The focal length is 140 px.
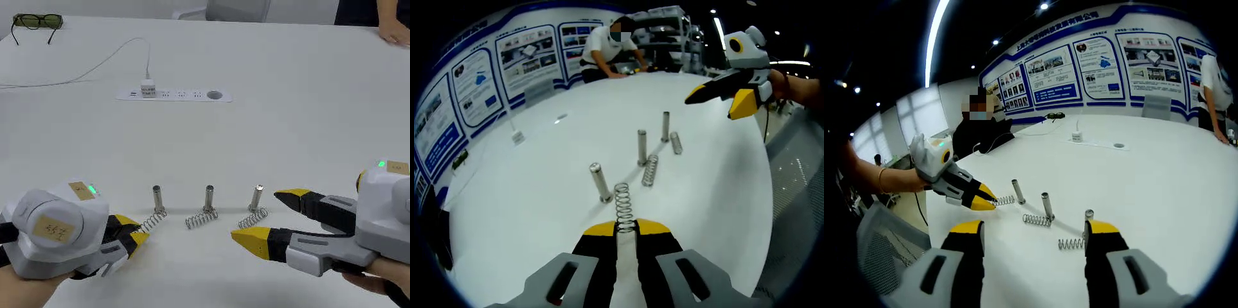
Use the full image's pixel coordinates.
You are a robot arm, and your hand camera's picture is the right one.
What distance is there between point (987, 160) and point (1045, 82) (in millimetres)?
2437

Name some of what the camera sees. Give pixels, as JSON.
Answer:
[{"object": "seated person", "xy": [981, 125]}]

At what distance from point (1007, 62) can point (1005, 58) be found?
0.159m

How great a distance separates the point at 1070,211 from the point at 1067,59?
2.468 meters

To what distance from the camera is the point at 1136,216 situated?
16.7cm

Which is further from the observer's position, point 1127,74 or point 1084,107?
point 1084,107

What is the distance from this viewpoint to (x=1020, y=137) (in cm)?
78.7

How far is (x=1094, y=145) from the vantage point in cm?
45.7

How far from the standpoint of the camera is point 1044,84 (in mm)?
2445

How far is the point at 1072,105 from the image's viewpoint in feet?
7.560

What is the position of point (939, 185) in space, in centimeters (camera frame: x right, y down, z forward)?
(-17.5, 4.9, 19.8)

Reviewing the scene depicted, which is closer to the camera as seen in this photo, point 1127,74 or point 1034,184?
point 1034,184

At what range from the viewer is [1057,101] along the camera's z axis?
8.077ft

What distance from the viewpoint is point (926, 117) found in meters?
3.119

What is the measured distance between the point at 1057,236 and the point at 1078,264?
0.064m

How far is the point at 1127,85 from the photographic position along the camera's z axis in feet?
4.662

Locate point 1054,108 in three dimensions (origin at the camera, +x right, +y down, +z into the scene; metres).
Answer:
(0.403, -1.018, 2.603)

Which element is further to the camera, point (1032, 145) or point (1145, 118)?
point (1145, 118)
